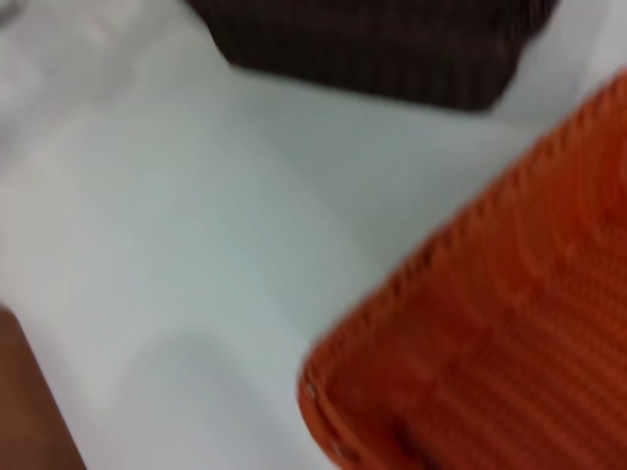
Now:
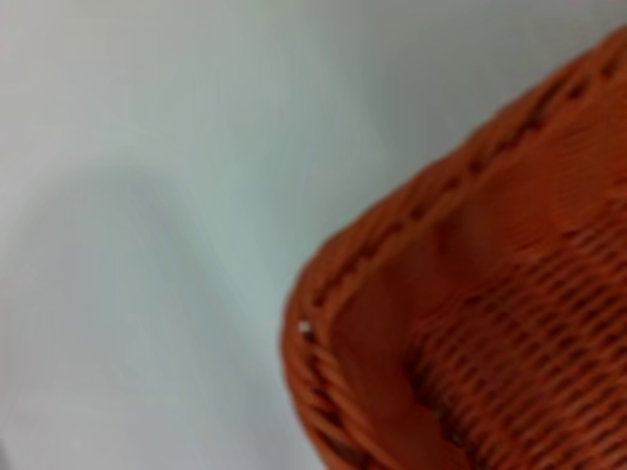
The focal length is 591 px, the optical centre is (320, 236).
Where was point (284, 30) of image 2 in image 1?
[289, 243]
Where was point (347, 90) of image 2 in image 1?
[334, 273]
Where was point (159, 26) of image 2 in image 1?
[210, 253]
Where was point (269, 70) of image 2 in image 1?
[283, 268]
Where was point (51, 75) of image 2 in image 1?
[141, 295]
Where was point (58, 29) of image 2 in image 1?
[144, 266]
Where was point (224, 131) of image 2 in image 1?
[258, 312]
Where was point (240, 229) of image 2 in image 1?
[276, 376]
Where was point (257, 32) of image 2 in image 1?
[272, 247]
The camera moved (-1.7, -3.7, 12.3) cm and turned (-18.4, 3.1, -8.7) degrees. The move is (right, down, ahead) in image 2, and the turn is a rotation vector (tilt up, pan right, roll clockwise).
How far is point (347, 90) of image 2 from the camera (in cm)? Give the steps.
In image 1: (334, 273)
Lens distortion: small
Corrected for the turn = (334, 273) rotated by (18.4, -3.1, 8.7) degrees = (311, 80)
Shift in x = 311 - 347 = -36 px
Pixels from centre = 311 - 320 = -9 px
Depth = (focal length * move right - pixels from centre * move ahead) / shift = (591 * (-1.7) - (-9) * 12.3) / (-36) = (-1004.7 - (-110.7)) / (-36) = -894 / (-36) = 24.8 cm
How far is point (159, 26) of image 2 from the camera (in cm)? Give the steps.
In image 1: (210, 253)
Lens distortion: small
Corrected for the turn = (210, 253) rotated by (18.4, -3.1, 8.7) degrees = (184, 37)
Shift in x = 184 - 159 = 25 px
Pixels from centre = 184 - 320 = -136 px
Depth = (focal length * move right - pixels from centre * move ahead) / shift = (591 * (-1.7) - (-136) * 12.3) / 25 = (-1004.7 - (-1672.8)) / 25 = 668.1 / 25 = 26.7 cm
